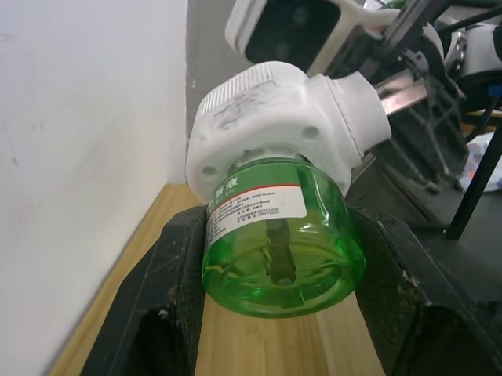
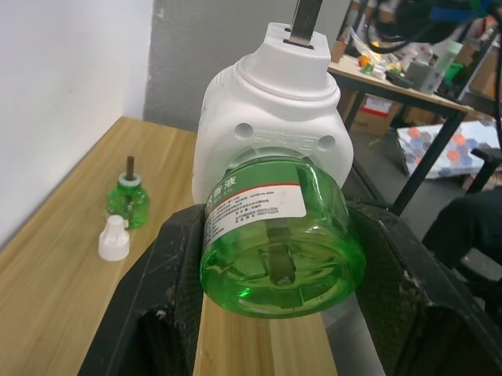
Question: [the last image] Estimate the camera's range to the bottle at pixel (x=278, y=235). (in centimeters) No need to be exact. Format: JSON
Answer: {"answer_cm": 7}

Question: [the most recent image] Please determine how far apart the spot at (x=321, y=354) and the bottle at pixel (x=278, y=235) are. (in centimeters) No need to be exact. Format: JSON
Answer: {"answer_cm": 24}

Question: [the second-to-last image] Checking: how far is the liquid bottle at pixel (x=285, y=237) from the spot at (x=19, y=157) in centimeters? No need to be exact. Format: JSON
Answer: {"answer_cm": 22}

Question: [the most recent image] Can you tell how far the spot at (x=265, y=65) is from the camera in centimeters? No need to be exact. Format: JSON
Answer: {"answer_cm": 8}

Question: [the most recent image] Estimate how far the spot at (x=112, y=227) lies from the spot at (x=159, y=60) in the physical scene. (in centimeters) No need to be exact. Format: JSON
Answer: {"answer_cm": 44}

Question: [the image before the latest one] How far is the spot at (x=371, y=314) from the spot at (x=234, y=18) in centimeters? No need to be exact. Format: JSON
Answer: {"answer_cm": 13}

